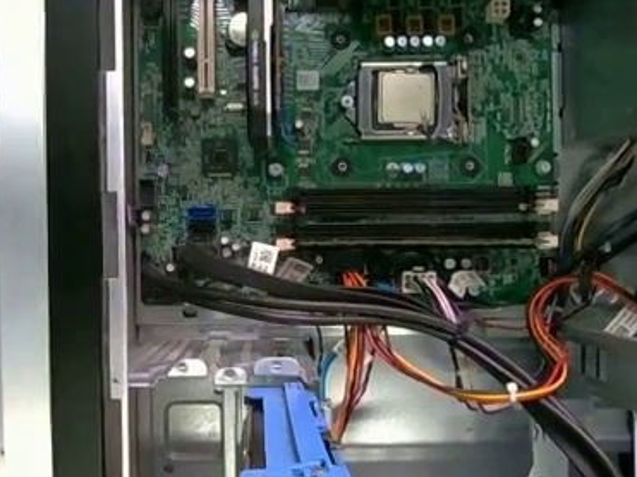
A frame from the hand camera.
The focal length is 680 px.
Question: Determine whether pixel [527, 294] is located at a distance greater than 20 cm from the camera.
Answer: Yep

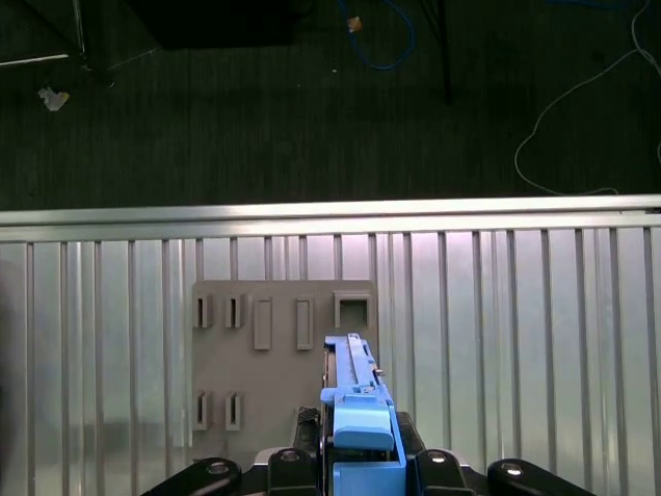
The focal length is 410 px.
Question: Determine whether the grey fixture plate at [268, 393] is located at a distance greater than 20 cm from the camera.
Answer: Yep

